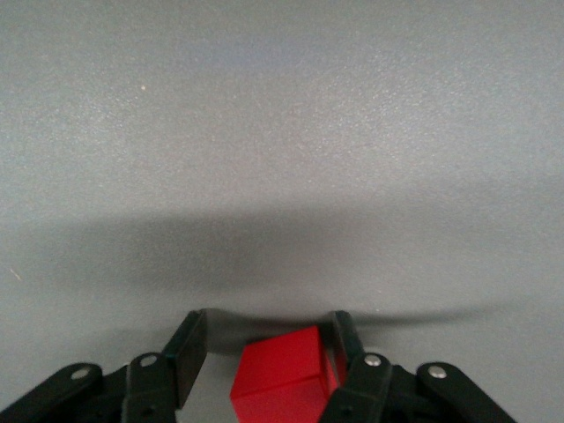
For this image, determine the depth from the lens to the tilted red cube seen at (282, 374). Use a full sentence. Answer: Looking through the camera, the tilted red cube seen at (282, 374) is about 0.124 meters away.
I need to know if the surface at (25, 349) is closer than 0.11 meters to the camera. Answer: No
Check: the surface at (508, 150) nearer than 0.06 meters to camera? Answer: No
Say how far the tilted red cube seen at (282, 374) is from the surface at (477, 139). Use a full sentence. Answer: A straight line from the tilted red cube seen at (282, 374) to the surface at (477, 139) would be 0.124 meters long.
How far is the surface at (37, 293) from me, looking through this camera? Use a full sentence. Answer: Measured from the camera, the surface at (37, 293) is 0.159 meters away.
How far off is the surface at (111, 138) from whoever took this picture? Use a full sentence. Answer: As far as I can tell, the surface at (111, 138) is 0.149 meters from the camera.
